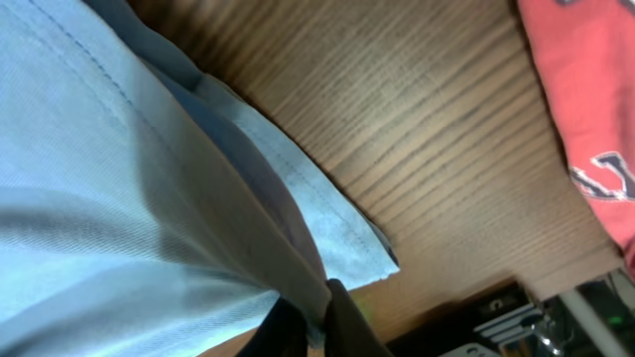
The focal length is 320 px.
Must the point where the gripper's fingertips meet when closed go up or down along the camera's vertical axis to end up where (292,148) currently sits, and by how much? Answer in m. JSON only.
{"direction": "up", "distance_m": 0.048}

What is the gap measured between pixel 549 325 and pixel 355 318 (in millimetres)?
282

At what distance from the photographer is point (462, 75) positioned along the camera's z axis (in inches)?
5.32

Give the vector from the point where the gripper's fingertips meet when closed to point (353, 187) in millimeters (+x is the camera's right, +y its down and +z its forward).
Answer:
(21, -29, 76)

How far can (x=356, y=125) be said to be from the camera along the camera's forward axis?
0.478 ft

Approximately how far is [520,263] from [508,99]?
0.152 meters

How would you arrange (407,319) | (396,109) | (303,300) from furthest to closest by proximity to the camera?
(407,319), (396,109), (303,300)

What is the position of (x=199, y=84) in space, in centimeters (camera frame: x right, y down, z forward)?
(-4.4, -3.5, 12.2)

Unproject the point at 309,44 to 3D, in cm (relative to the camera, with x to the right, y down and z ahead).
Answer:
(-0.2, -5.0, 12.0)

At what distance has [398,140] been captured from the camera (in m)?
0.153

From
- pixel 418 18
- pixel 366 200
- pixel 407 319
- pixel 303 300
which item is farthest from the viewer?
pixel 407 319

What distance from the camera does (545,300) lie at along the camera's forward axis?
28.4cm

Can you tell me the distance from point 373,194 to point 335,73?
0.239 ft

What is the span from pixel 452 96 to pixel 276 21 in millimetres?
82

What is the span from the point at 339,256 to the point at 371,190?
0.043 meters

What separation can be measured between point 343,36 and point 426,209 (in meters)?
0.113

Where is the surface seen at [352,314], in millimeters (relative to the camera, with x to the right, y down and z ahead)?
(8, 29, 69)

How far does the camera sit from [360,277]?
0.195 meters

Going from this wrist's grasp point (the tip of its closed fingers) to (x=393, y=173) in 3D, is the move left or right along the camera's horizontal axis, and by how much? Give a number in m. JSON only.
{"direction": "right", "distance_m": 0.041}

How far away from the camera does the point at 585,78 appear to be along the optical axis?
12.9cm

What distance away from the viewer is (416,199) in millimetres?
181

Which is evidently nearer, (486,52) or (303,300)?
(303,300)

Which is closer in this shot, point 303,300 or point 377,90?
point 303,300

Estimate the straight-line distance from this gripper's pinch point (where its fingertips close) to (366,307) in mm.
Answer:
181

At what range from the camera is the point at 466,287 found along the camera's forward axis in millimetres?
253

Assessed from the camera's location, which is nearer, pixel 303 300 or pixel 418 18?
pixel 303 300

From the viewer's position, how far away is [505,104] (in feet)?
0.481
